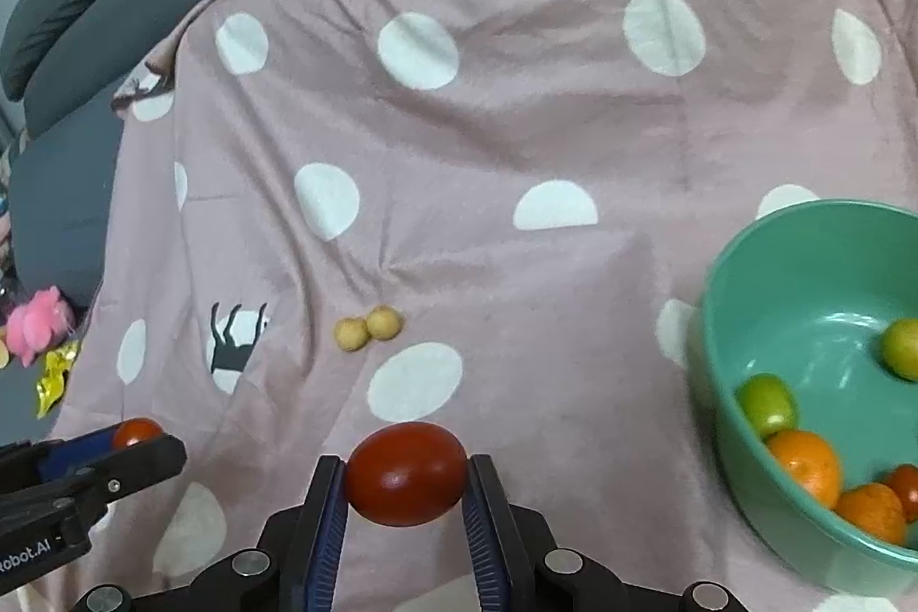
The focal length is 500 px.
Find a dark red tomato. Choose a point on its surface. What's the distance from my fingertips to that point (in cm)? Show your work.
Where the fingertips would meet: at (409, 477), depth ≈ 12.9 cm
Dark red tomato: at (405, 474), depth ≈ 11.1 cm
Ahead = object depth - fingertip depth = 11.1 - 12.9 = -1.8 cm
Right of the fingertips ≈ -0.1 cm
Down from the fingertips ≈ -0.6 cm
Straight-line distance = √(ahead² + right² + down²) = √((-1.8)² + (-0.1)² + (-0.6)²) = 1.9 cm
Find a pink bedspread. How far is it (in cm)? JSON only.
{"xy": [503, 104], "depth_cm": 35.8}
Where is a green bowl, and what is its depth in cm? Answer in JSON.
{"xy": [802, 296], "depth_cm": 21.4}
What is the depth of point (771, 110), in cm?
29.4
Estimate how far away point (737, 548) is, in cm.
16.3
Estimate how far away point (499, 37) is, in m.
0.332
